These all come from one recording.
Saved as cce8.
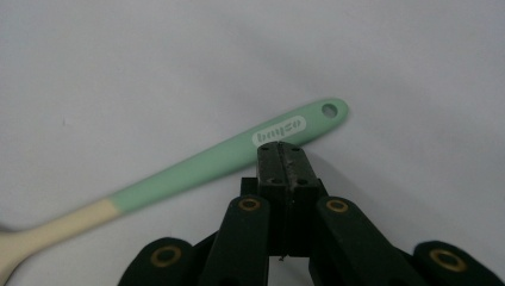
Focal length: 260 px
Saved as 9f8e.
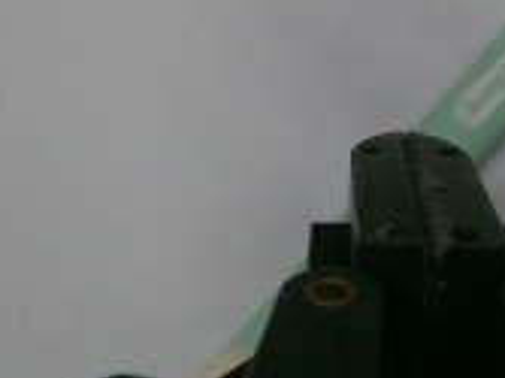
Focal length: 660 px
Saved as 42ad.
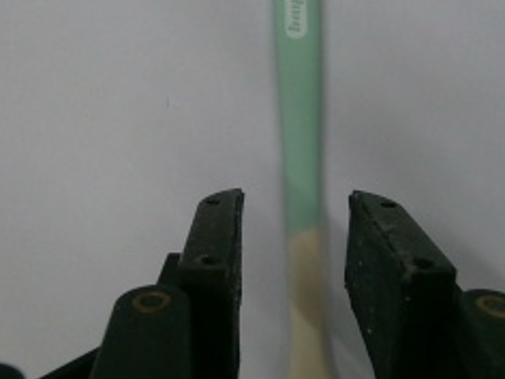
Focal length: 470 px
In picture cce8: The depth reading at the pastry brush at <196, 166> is 116 millimeters.
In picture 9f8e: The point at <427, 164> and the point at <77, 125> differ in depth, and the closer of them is the point at <427, 164>.
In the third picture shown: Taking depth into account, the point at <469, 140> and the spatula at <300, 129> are 54 millimeters apart.
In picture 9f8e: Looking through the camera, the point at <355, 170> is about 91 millimeters away.
